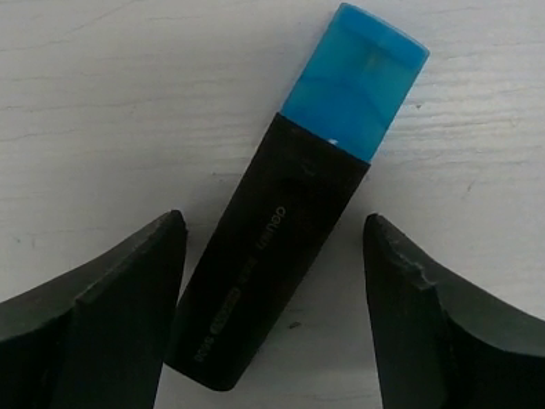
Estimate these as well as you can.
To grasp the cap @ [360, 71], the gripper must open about 1.0 inches.
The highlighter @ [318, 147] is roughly 1.0 inches across.
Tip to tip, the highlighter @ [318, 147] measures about 4.0 inches.
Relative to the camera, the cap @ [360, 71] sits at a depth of 5.2 inches.
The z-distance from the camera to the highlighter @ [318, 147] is 5.2 inches.
